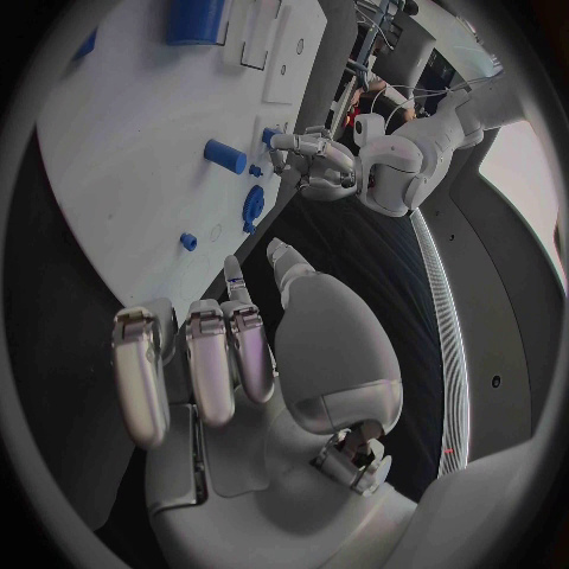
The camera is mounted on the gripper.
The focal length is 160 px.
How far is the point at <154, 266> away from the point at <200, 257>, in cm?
9.5 cm.

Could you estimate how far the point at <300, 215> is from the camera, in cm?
107.8 cm.

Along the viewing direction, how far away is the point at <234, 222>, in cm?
26.3 cm.

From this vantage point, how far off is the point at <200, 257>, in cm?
21.2 cm.

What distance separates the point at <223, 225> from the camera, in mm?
235 mm.

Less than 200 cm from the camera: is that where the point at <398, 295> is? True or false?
True.

